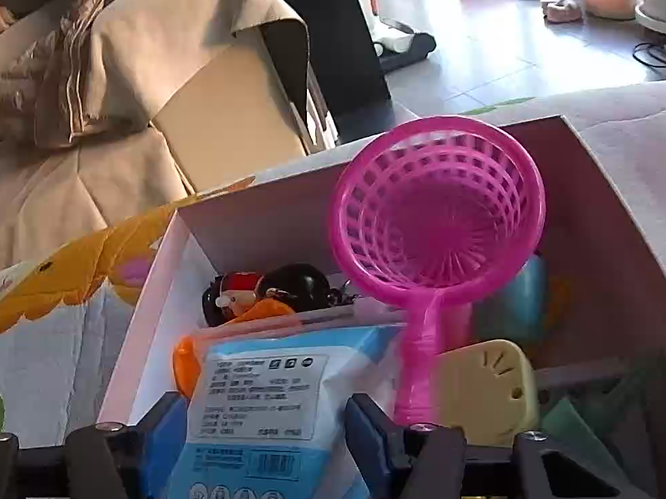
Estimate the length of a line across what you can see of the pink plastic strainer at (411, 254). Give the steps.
Real size ≈ 6.4 cm
Endpoints: (331, 208), (485, 297)
Size in pixels = √((485 − 331)² + (297 − 208)²) = 178 px
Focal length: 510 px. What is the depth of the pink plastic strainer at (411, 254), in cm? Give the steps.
Depth = focal length × real size ÷ size in pixels = 510 × 6.4 ÷ 178 = 18.3 cm
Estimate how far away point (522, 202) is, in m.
0.158
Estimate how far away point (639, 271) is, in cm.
13.2
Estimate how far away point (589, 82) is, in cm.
120.6
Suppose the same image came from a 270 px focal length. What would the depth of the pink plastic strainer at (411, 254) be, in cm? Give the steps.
Depth = focal length × real size ÷ size in pixels = 270 × 6.4 ÷ 178 = 9.7 cm
